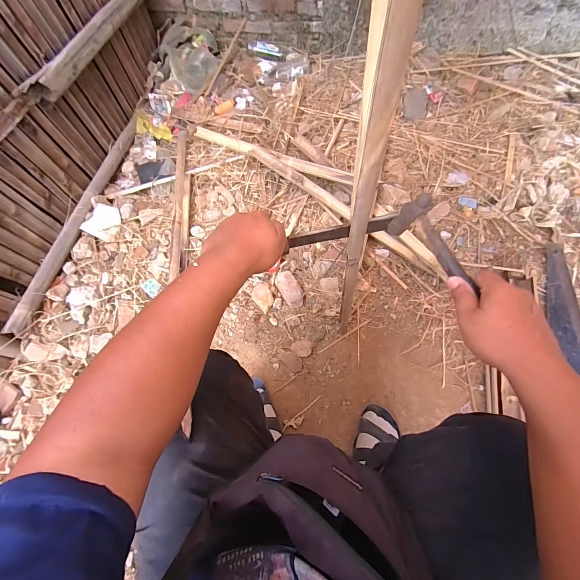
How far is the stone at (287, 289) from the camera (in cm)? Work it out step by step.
Edge pixels: (279, 271), (300, 307)
Real size ~ 11.8 cm
Size in pixels = sqrt((300 - 279)**2 + (307 - 271)**2) = 42 px
Focal length ~ 310 px
Distance from the camera = focal length * real size / size in pixels = 310 * 11.8 / 42 = 87.1 cm
